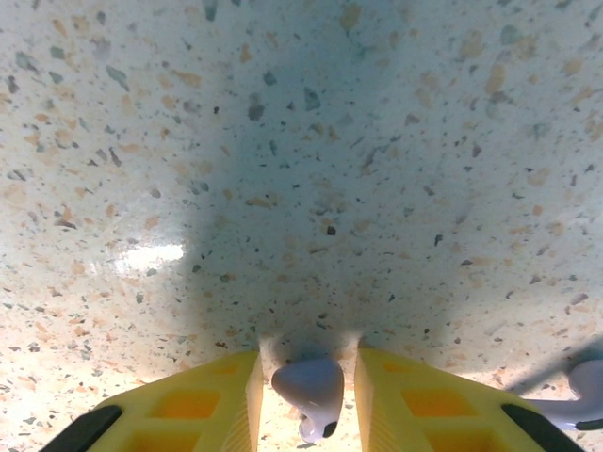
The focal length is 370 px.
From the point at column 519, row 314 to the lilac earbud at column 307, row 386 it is 51mm.
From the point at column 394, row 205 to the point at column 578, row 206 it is 36mm.
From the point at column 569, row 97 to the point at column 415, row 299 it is 48mm.
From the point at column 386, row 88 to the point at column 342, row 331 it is 54mm.
